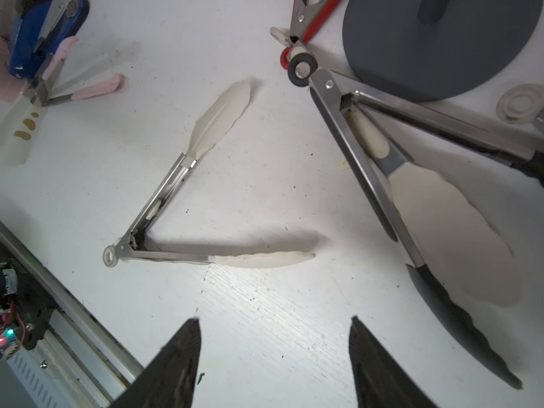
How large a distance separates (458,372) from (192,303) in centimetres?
23.3

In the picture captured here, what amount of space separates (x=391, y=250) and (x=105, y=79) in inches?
16.11

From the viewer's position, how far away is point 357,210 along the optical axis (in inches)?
7.81

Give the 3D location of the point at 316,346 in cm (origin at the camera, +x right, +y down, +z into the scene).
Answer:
(3.9, 11.6, 20.0)

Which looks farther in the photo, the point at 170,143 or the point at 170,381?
the point at 170,143

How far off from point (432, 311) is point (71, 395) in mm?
411

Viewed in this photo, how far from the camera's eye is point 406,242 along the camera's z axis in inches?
6.05

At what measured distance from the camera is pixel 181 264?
253mm

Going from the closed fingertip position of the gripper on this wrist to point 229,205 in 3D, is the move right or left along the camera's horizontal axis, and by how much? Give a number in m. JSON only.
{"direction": "left", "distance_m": 0.045}

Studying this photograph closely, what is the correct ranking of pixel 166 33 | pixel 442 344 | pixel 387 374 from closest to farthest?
pixel 387 374 → pixel 442 344 → pixel 166 33

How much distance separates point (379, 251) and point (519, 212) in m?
0.096

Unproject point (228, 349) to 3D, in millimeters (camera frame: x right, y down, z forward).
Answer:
(-42, 134, 226)

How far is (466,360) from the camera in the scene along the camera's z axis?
167mm

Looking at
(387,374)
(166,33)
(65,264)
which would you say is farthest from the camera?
(65,264)

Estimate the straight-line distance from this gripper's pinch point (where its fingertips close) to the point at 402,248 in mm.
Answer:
111

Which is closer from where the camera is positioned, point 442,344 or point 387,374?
point 387,374

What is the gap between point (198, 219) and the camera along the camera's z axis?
250mm

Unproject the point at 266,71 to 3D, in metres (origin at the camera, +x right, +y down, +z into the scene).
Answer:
(-0.005, -0.129, 0.239)

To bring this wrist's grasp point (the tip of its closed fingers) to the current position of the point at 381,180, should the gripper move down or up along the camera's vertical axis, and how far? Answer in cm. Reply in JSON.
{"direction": "up", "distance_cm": 6.6}

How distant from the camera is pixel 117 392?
10.49 inches

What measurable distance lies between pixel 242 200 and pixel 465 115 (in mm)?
199

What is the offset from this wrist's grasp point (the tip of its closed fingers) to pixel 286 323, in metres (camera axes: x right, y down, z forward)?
(0.013, 0.052, 0.115)

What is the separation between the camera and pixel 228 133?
24.8 cm

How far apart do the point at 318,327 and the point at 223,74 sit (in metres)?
0.261

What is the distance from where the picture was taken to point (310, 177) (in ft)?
0.702

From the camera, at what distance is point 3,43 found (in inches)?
13.79

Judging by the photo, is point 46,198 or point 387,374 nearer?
point 387,374
